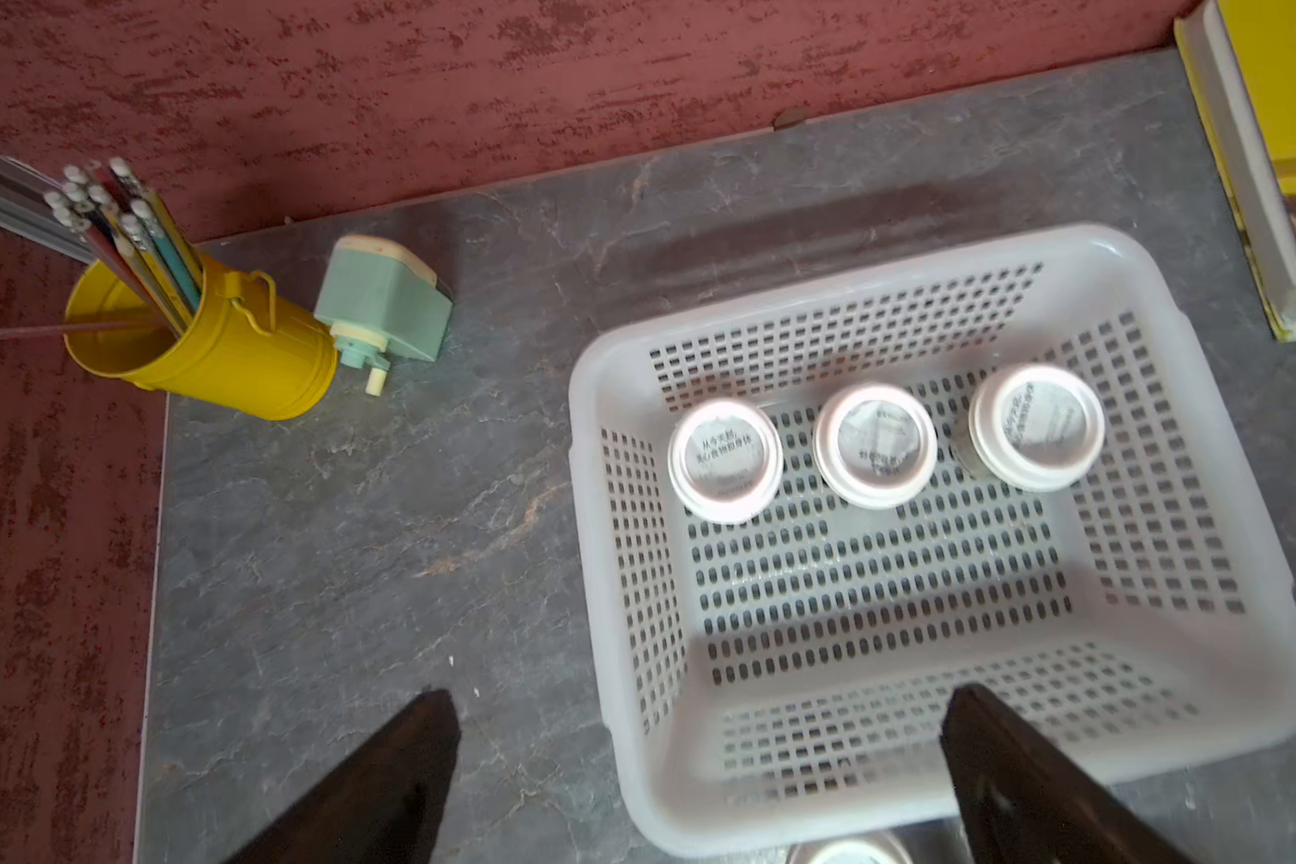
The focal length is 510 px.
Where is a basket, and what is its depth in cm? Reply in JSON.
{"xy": [790, 636], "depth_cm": 36.5}
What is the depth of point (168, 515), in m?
0.418
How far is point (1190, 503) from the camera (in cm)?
28.3
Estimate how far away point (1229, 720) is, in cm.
24.8
